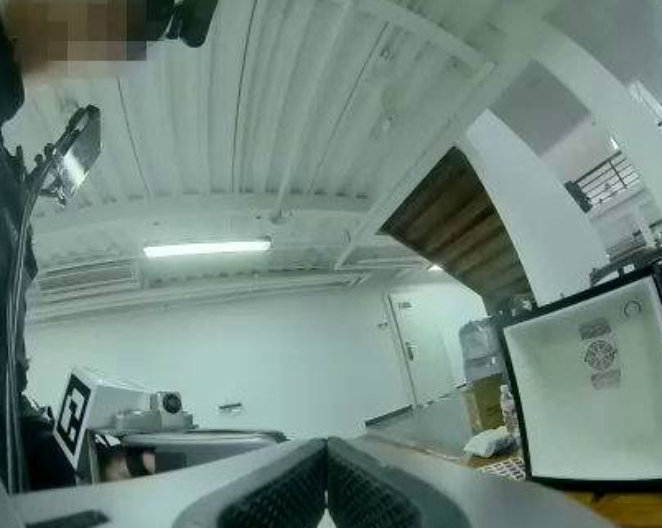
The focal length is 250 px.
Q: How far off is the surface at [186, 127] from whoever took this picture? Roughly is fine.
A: 158cm
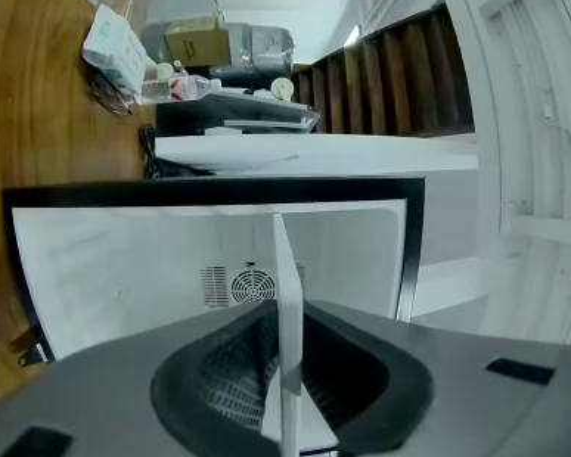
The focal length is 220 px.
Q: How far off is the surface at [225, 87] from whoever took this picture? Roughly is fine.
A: 192cm
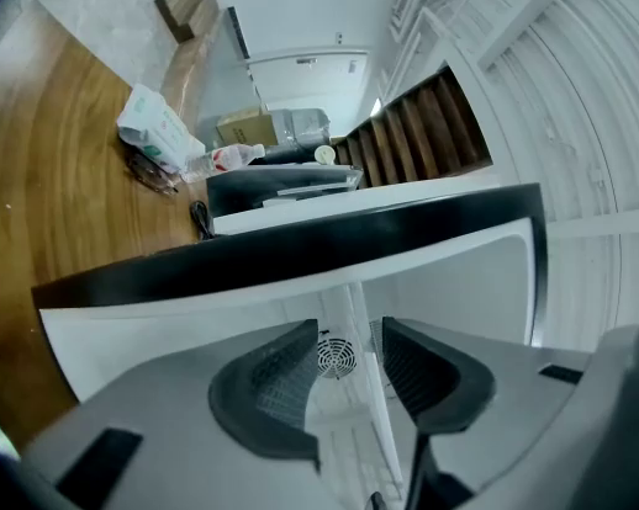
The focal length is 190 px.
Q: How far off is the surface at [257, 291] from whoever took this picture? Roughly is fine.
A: 8cm
